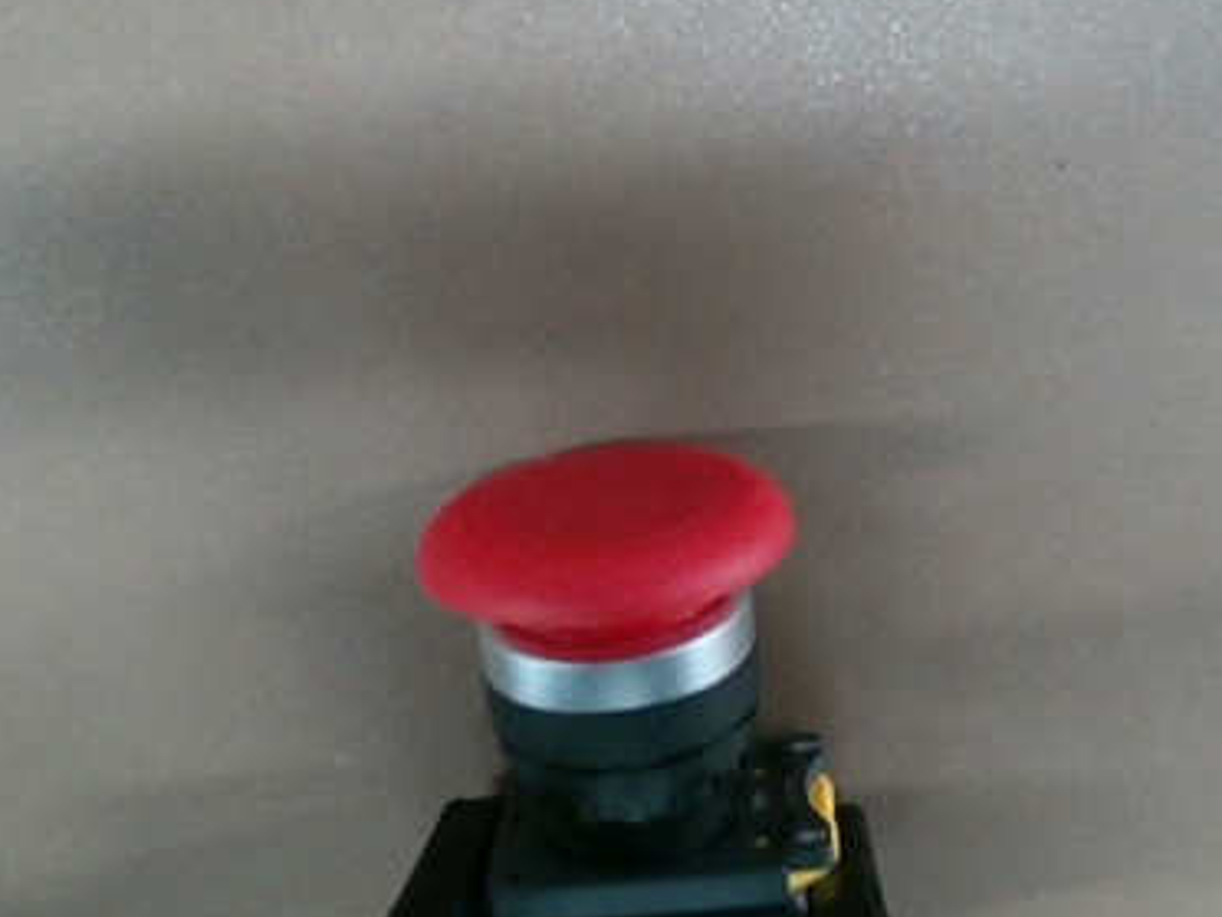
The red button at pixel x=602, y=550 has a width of 0.04 metres.
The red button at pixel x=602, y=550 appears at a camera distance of 0.13 metres.
